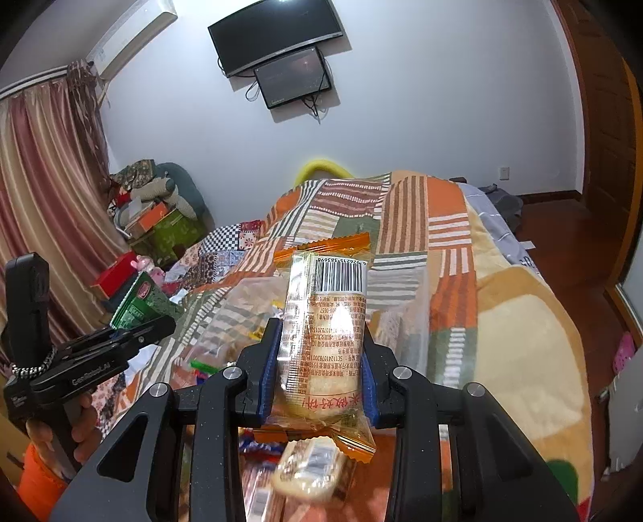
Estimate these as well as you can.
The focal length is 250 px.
### After a horizontal mirror of the image, is the barcode label located at [336, 274] found to the left or right of the green snack packet located at [144, 303]?
Left

### If this photo were rotated a quarter turn clockwise, which part would the green snack packet located at [144, 303] end up in, top or bottom?
Top

